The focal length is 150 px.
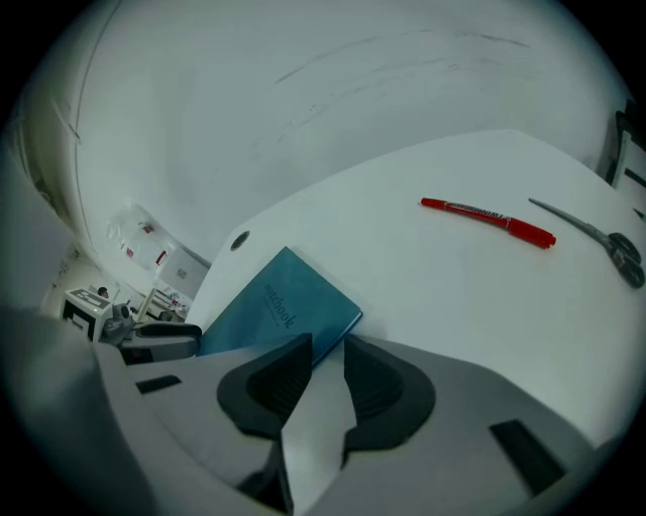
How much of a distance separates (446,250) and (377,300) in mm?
79

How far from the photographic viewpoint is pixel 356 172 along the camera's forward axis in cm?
29.6

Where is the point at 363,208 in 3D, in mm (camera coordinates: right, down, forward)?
(56, -72, 207)

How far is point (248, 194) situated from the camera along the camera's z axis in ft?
1.966

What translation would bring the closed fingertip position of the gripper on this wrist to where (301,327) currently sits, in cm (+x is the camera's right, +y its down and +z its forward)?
(-1.4, 0.9, 2.3)

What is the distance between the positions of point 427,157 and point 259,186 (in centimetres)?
59.0

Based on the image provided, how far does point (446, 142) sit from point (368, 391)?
1.420 ft

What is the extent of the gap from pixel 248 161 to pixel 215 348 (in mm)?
617

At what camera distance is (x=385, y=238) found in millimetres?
157

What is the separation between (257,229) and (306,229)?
0.565ft

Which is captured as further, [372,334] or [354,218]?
[354,218]

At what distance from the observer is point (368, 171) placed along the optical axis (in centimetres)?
27.4

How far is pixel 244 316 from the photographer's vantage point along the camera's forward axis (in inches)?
6.25

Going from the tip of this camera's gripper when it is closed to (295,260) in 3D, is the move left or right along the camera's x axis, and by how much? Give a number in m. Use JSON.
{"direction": "left", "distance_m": 0.027}

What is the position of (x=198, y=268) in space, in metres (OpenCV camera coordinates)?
(-0.944, 0.076, 0.955)

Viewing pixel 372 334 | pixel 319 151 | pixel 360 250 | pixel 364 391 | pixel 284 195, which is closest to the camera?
pixel 364 391

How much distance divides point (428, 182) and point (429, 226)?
3.59 inches

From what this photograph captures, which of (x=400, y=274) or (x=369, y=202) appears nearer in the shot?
(x=400, y=274)

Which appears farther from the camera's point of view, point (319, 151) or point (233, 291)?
point (319, 151)

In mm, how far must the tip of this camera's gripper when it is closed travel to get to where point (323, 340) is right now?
20

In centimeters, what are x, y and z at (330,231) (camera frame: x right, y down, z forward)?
(0.9, -3.8, 20.9)

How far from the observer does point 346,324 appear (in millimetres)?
119

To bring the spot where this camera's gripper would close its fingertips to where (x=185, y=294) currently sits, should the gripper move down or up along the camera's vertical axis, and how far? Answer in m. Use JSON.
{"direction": "down", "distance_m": 0.198}

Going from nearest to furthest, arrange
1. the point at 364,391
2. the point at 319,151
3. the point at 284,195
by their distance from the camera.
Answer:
the point at 364,391 < the point at 319,151 < the point at 284,195

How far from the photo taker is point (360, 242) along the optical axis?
0.170m

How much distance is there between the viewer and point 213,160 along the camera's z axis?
0.482 meters

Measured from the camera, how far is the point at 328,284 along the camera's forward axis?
0.469 ft
